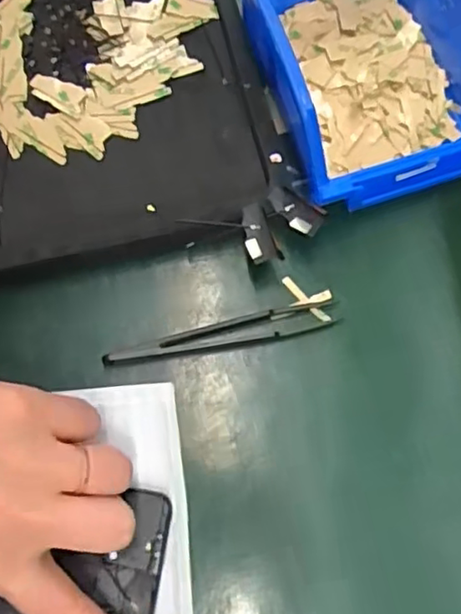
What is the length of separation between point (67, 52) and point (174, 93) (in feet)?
0.228

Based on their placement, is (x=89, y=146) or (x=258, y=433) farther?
(x=89, y=146)

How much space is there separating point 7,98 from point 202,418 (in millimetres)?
203

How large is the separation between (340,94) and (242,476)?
0.196 metres

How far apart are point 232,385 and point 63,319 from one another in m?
0.090

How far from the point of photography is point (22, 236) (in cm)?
29.6

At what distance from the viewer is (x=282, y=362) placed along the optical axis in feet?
0.973

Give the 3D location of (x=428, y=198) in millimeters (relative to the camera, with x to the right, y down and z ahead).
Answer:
(99, -55, 313)

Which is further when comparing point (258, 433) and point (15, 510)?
point (258, 433)

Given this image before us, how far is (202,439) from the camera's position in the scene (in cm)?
28.6

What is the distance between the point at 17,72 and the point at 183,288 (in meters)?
0.158

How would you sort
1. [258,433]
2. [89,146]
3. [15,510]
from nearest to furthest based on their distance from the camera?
[15,510], [258,433], [89,146]

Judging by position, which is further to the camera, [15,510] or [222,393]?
[222,393]

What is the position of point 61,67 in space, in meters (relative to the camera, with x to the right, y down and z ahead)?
(-0.096, -0.136, 0.335)

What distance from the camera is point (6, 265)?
0.952 feet

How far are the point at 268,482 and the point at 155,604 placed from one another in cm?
6.7

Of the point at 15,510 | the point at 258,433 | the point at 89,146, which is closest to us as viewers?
the point at 15,510

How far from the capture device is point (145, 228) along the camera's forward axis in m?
0.294

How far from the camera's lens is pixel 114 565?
0.270 m

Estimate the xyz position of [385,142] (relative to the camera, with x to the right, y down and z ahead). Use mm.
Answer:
(79, -84, 314)

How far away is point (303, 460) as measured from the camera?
28.8 cm

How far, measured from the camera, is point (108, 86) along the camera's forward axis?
329 mm

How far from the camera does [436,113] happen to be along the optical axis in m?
0.319
